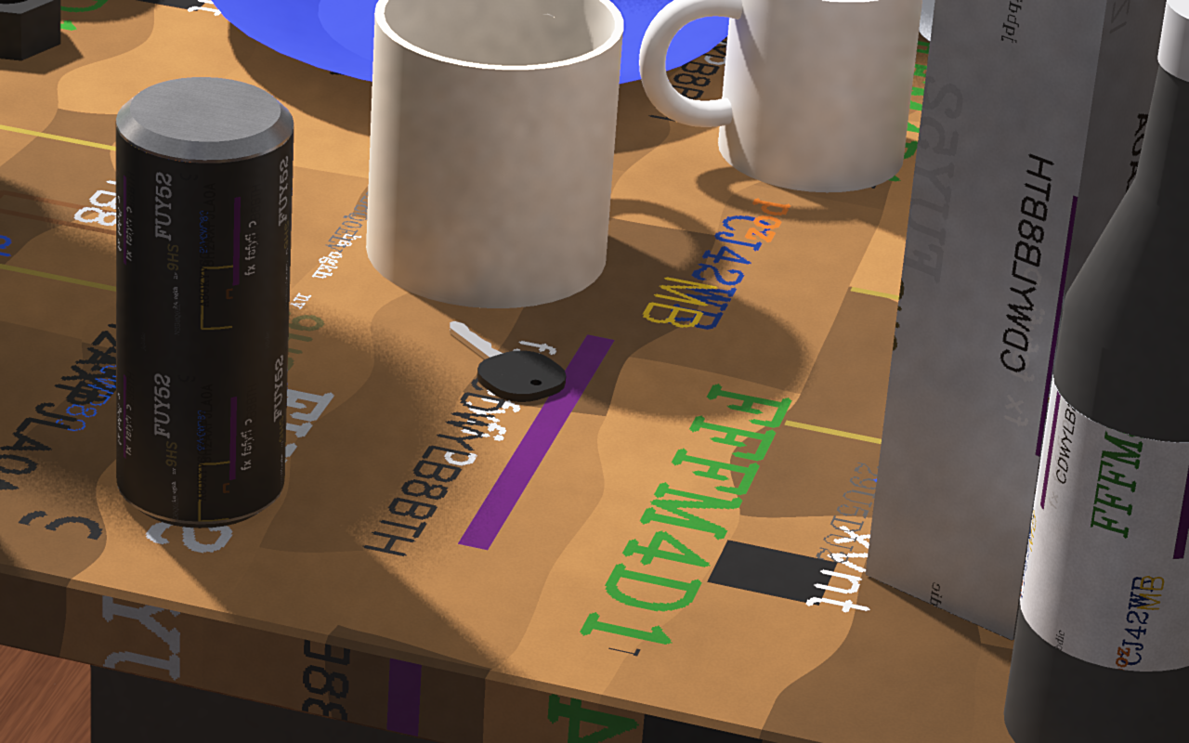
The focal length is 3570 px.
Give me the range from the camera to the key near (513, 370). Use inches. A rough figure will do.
By my estimate, the key near (513, 370) is 48 inches from the camera.
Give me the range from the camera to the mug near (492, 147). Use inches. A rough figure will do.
By my estimate, the mug near (492, 147) is 48 inches from the camera.
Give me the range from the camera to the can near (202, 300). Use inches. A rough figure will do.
By my estimate, the can near (202, 300) is 42 inches from the camera.
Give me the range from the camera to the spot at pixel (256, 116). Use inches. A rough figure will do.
By my estimate, the spot at pixel (256, 116) is 42 inches from the camera.
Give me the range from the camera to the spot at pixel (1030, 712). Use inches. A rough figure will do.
By my estimate, the spot at pixel (1030, 712) is 41 inches from the camera.
